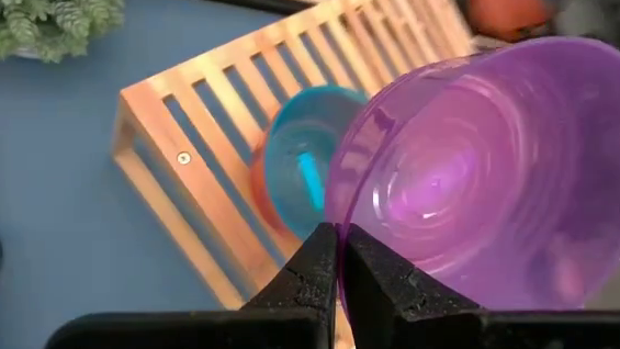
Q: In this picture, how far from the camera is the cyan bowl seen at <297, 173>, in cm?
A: about 27.2 centimeters
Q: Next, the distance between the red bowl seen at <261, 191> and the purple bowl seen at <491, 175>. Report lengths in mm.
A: about 149 millimeters
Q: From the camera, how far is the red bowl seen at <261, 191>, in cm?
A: about 24.9 centimeters
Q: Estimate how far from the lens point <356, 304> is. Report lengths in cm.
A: about 8.6 centimeters
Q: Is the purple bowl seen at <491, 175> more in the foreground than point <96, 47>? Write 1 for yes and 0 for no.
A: 1
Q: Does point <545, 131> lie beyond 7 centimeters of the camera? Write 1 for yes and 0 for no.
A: 1
